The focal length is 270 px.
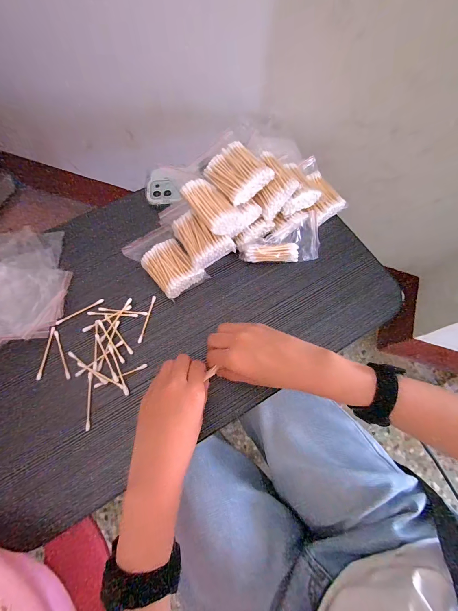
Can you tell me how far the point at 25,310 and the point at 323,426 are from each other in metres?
0.441

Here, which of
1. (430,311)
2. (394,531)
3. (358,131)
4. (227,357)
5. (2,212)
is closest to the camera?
(227,357)

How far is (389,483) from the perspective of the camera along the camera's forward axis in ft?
1.130

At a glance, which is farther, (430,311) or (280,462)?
(430,311)

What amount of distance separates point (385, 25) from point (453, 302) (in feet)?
1.781

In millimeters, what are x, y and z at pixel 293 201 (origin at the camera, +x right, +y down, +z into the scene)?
(91, -147, 379)

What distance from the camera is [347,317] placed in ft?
1.267

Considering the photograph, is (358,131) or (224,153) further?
(358,131)

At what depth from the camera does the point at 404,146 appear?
1.571 feet

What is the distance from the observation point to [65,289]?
0.391m

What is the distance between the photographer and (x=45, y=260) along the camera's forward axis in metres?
0.400

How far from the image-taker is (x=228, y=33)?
626 mm

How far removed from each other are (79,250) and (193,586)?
19.10 inches

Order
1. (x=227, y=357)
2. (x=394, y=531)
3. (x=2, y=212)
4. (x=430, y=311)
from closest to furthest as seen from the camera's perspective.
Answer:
1. (x=227, y=357)
2. (x=394, y=531)
3. (x=430, y=311)
4. (x=2, y=212)

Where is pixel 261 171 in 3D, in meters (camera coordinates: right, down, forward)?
(0.041, -0.170, 0.339)

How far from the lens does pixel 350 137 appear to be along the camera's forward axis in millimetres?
509

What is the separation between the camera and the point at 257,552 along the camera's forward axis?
13.11 inches

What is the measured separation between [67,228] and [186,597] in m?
0.544

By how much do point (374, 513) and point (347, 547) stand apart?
52 mm

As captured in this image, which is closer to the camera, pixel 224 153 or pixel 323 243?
pixel 224 153

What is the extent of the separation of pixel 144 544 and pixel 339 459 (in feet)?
0.827

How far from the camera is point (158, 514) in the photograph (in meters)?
0.237

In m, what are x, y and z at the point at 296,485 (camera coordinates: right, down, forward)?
(0.090, 0.240, 0.359)
